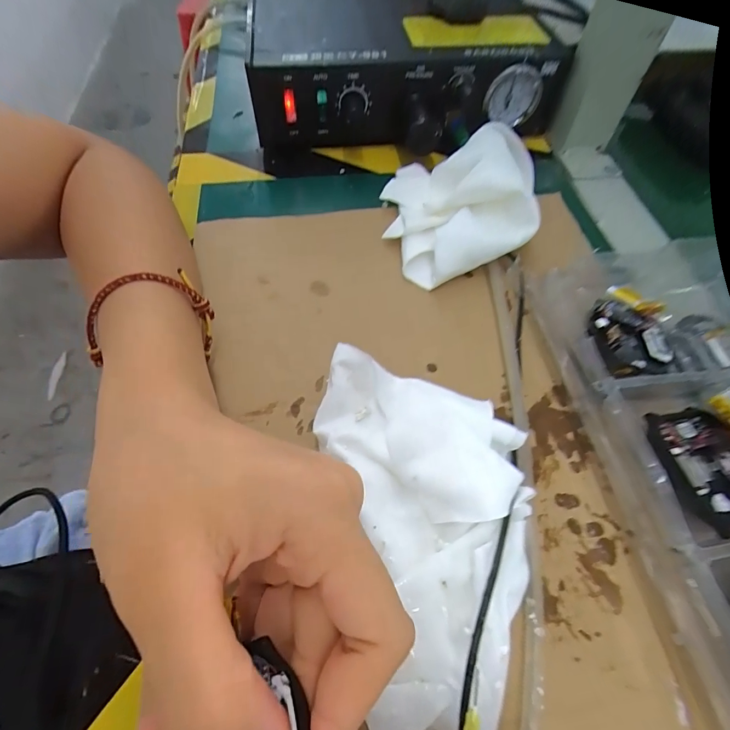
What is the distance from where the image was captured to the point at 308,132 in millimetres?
316

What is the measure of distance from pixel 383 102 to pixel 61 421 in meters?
1.116

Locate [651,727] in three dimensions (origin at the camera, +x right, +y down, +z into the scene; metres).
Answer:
(0.103, 0.130, 0.144)

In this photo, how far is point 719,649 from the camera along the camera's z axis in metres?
0.141

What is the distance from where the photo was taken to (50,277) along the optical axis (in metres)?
1.147

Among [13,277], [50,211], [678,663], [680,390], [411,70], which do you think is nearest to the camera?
[678,663]

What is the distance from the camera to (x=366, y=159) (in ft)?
1.079

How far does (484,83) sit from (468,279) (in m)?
0.166

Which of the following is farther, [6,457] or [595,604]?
[6,457]

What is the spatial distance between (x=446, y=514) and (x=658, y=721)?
0.102 m

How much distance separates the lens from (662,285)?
0.233 meters

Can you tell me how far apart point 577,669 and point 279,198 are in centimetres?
32.0

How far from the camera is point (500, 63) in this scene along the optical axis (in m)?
0.294

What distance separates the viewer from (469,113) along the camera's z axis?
1.038 ft

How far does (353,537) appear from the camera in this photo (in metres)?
0.104

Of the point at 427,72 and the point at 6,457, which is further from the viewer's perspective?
the point at 6,457

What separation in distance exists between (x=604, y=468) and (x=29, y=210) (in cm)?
33.1

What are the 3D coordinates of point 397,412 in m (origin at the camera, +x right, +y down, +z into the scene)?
(0.014, 0.021, 0.178)

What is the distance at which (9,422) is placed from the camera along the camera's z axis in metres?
1.012

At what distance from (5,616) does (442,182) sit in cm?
40.6

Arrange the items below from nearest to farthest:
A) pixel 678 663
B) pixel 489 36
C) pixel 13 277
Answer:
pixel 678 663 → pixel 489 36 → pixel 13 277

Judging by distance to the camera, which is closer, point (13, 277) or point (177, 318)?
point (177, 318)

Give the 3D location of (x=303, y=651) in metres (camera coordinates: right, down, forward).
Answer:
(-0.017, 0.081, 0.113)
